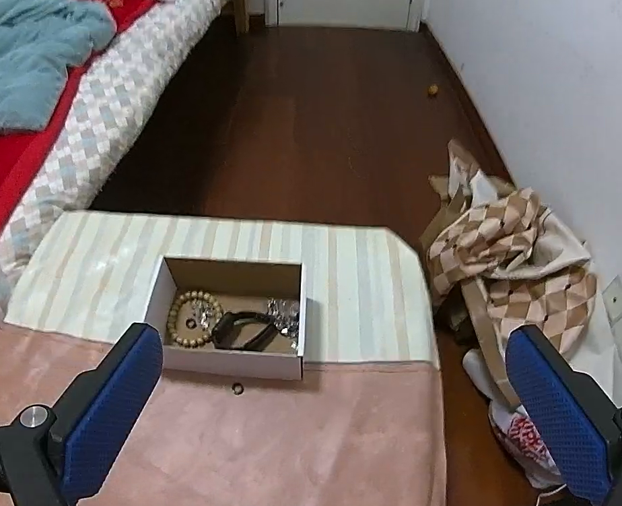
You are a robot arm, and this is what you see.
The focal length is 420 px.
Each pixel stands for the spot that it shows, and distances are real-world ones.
Operator: how far apart pixel (247,5) and pixel (437,159)
A rough figure will do.
Robot: 1.6 meters
Operator: how far apart pixel (345,23) and pixel (376,500)
A rough figure will do.
Robot: 2.5 meters
Operator: how far apart pixel (248,8) and pixel (323,34)
A rough figure will do.
Robot: 0.5 meters
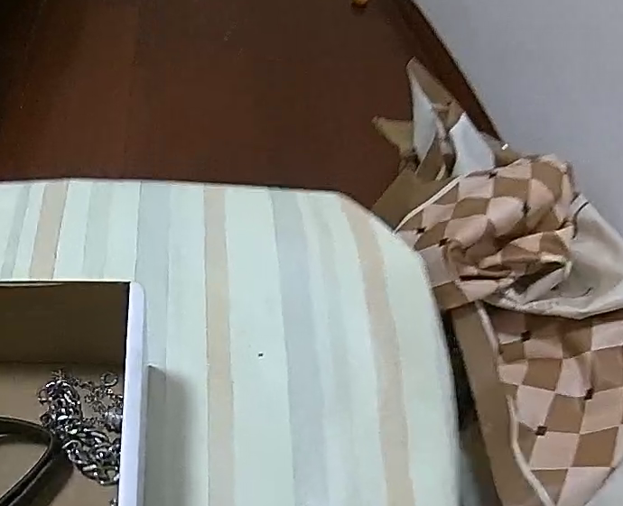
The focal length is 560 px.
Operator: how far apart pixel (84,318) and pixel (323,54)
A rough figure will do.
Robot: 1.2 meters
Operator: how far apart pixel (544,439) and pixel (215,455)
A rough figure will do.
Robot: 0.5 meters
Operator: how far apart pixel (259,131) and pixel (300,5)
A rough figure will do.
Robot: 0.6 meters
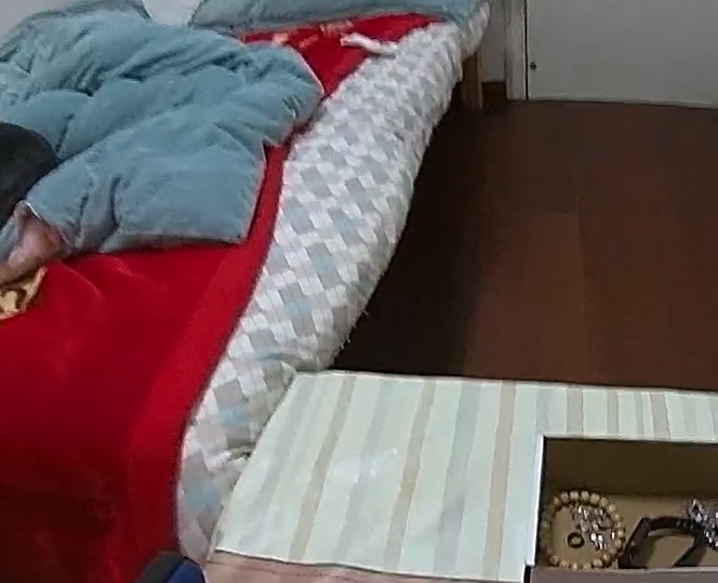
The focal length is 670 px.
Operator: how far apart pixel (23,37) and pixel (688,81)
A rough figure will do.
Robot: 2.3 meters
Operator: how far apart pixel (164,331) and pixel (426,70)
A rough figure will do.
Robot: 1.0 meters
Operator: how far apart pixel (510,322) and pixel (437,22)
A rough figure will do.
Robot: 0.9 meters
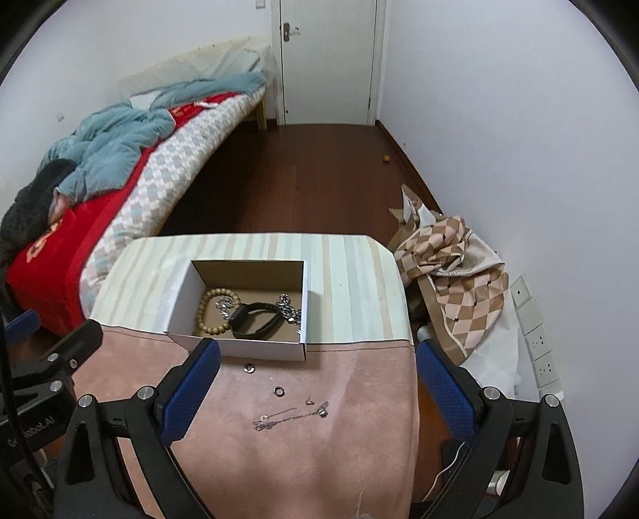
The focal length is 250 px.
Operator: how far apart pixel (444,375) and pixel (258,258)
A rough figure will do.
Robot: 0.4 meters
Operator: how far apart pixel (528,238) and pixel (449,341)
A rough figure will do.
Robot: 0.4 meters
Operator: how far apart pixel (236,204) and pixel (355,350)
A rough figure will do.
Robot: 1.2 meters
